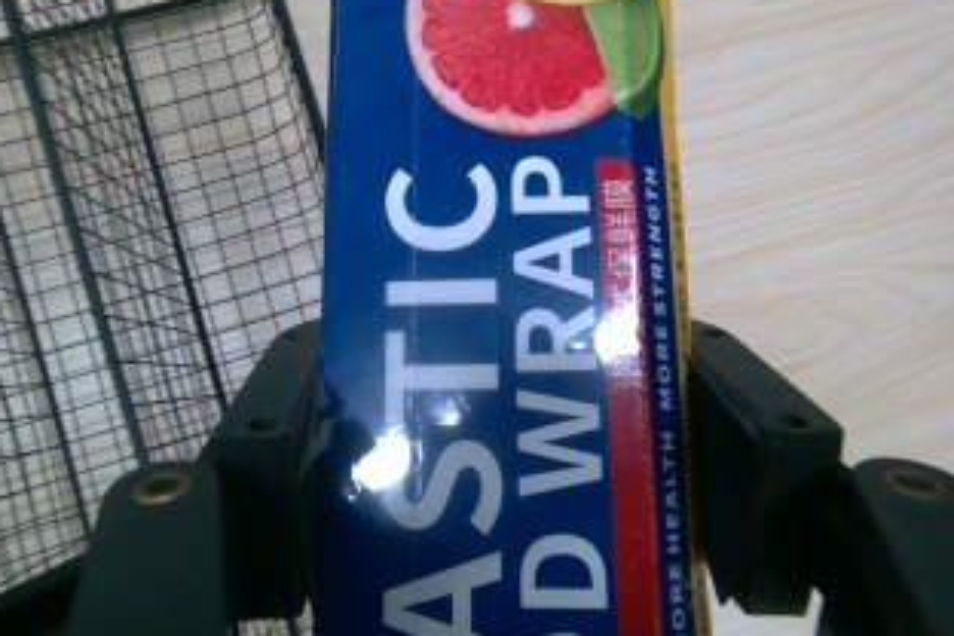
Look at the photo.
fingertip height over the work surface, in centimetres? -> 21.4
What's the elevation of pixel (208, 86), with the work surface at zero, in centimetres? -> 0.0
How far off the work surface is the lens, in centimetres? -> 32.6
